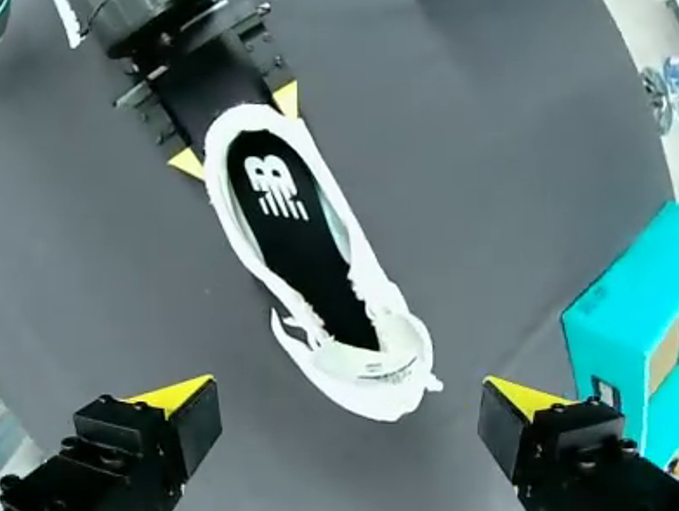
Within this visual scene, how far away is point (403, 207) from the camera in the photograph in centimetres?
32.8

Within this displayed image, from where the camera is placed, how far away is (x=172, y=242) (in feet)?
0.975

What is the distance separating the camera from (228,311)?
1.039 feet

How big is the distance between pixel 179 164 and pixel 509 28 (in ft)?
1.183

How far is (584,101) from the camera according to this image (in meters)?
0.344

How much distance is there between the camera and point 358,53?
0.966ft

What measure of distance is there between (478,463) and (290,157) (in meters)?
0.442

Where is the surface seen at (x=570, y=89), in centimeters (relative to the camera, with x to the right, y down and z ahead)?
(27.3, -19.7, 33.8)

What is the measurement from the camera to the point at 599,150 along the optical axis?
0.359m

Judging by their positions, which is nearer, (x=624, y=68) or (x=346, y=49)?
(x=346, y=49)

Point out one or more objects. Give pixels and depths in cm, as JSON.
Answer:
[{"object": "dark insole", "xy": [299, 232], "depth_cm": 27.9}]

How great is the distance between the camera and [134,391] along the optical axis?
0.313 meters

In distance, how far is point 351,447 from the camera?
0.367 metres

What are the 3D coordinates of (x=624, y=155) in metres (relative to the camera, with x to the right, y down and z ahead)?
(0.384, -0.135, 0.370)

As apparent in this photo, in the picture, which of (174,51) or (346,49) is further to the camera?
(346,49)

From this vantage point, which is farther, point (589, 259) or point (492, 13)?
point (589, 259)

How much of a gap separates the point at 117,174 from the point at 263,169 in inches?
5.63

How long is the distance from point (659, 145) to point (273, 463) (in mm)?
695
